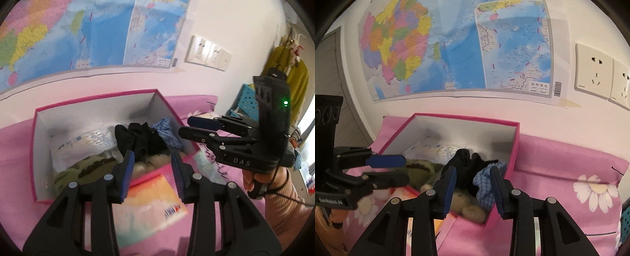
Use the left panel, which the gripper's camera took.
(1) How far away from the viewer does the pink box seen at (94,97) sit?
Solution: about 21.7 cm
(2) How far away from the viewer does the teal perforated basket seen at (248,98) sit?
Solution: about 60.4 cm
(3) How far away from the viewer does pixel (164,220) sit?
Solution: about 13.5 cm
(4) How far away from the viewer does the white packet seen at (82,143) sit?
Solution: about 22.0 cm
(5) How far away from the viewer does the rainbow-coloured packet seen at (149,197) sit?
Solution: about 16.0 cm
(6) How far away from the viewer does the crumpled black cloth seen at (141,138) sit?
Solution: about 22.9 cm
